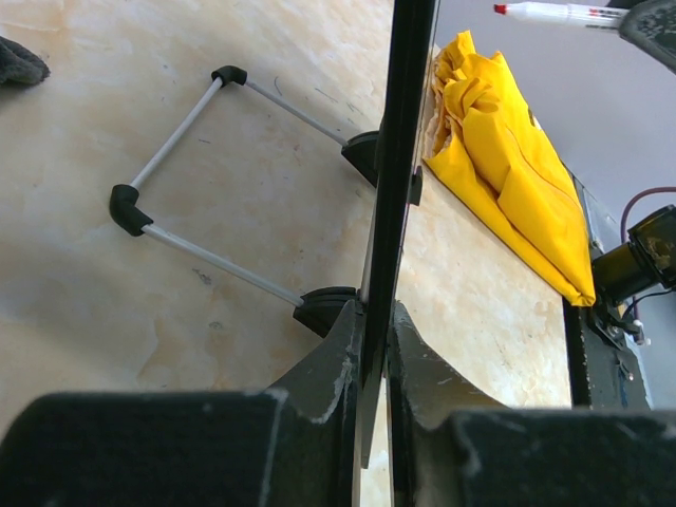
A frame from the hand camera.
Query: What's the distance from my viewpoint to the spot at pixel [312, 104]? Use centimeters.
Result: 36.6 cm from the camera.
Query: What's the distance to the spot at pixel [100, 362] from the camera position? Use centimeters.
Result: Estimated at 17.8 cm.
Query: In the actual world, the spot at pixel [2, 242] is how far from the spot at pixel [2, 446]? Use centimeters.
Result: I get 17.7 cm.
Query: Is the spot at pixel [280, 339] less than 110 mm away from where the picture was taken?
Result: No.
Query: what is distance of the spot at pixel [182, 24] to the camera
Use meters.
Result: I'd estimate 0.312 m.
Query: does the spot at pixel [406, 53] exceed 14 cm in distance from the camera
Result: No.
